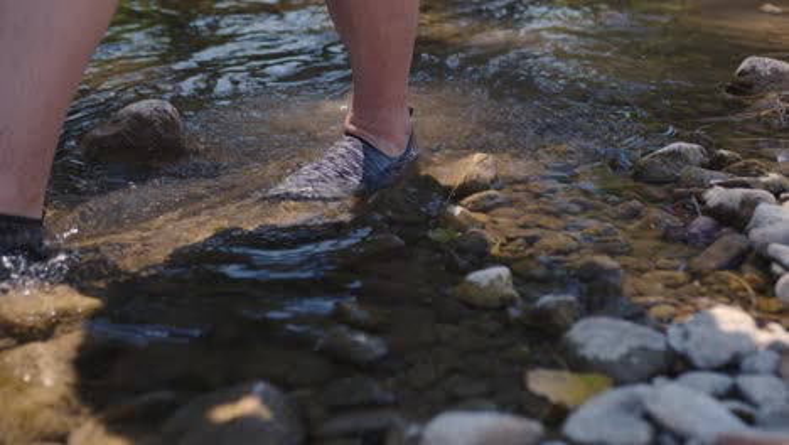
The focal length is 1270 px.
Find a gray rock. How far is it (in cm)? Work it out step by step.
Pixel: (617, 349)
Endpoints: (565, 337), (671, 359)
Span in the image = √((671 - 565)² + (359 - 337)²) = 108 px
Actual span ≈ 13.5 cm
Distance = focal length · actual span / span in the image = 1270 · 13.5 / 108 = 158.8 cm
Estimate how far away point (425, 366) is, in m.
1.59
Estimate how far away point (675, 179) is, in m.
2.05
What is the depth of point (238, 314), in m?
1.68
